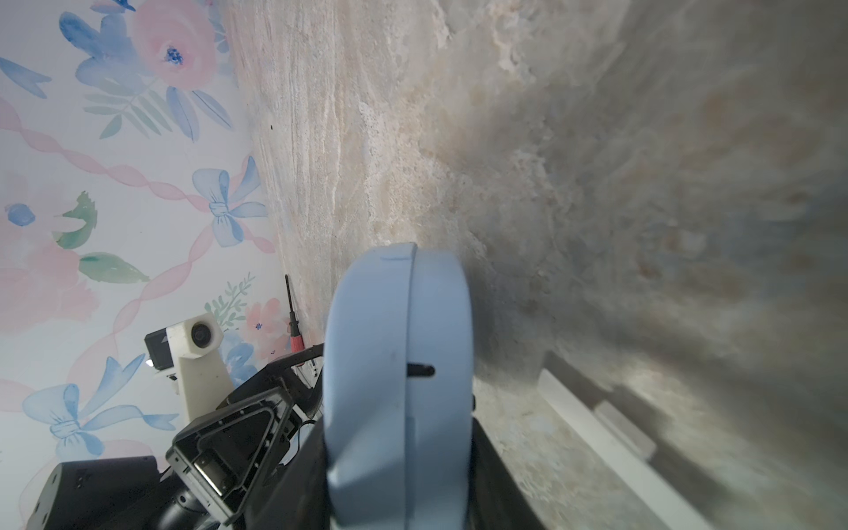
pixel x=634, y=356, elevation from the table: 0mm
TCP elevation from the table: 66mm
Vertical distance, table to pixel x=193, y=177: 99mm
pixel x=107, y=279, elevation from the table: 254mm
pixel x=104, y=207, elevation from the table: 230mm
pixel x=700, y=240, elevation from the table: 0mm
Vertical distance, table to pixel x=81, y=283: 285mm
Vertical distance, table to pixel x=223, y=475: 132mm
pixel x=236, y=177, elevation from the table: 29mm
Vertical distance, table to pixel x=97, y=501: 212mm
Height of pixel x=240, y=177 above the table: 24mm
